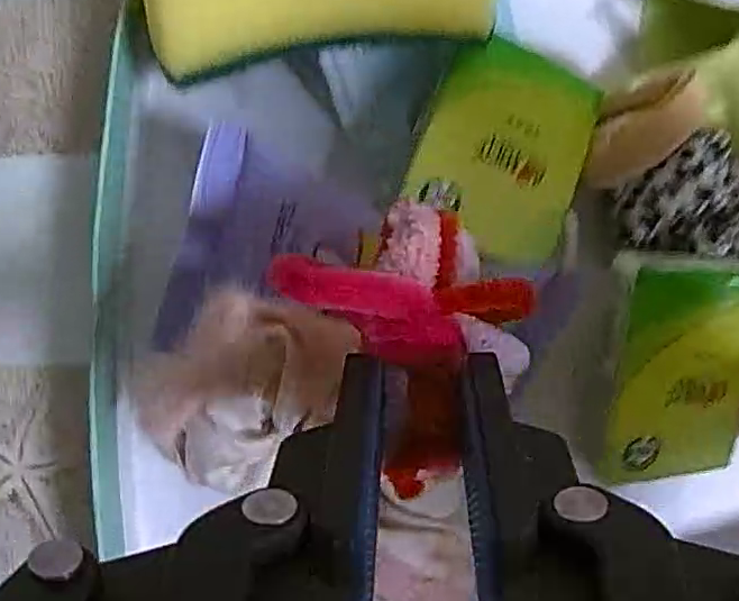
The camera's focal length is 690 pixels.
Assess if point (423, 62) is at a larger distance from the camera than point (109, 440). Answer in JSON.
Answer: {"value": true}
Has point (684, 131) got more than 9 centimetres of space between it and the camera? Answer in JSON.
Answer: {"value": true}
Check whether the distance from the camera to the teal-rimmed tray located at (101, 214) exceeds 20 centimetres. Answer in JSON.
Answer: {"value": false}
